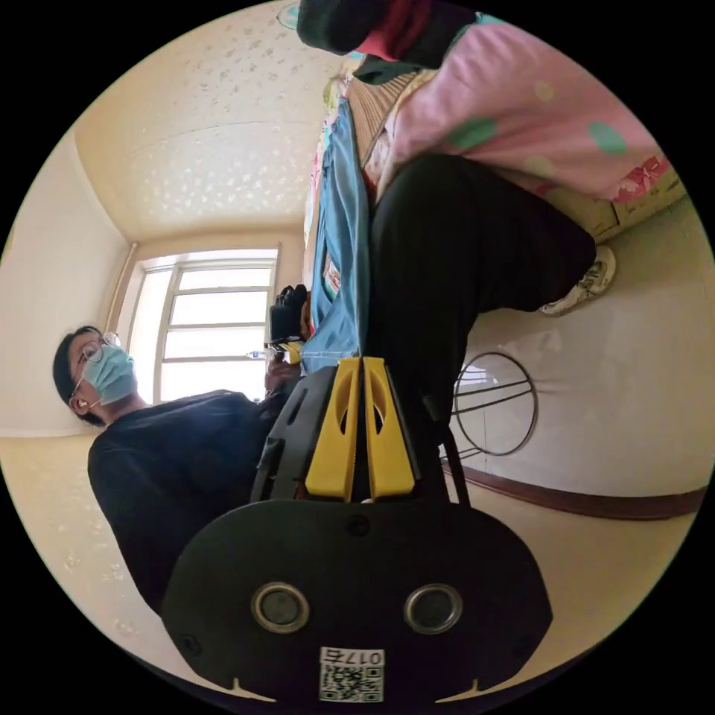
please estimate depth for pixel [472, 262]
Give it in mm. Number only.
196

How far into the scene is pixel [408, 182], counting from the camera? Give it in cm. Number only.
17.4

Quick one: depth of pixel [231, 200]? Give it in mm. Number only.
1515

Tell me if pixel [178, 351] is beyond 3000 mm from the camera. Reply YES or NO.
NO

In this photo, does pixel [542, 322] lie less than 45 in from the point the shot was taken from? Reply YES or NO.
YES

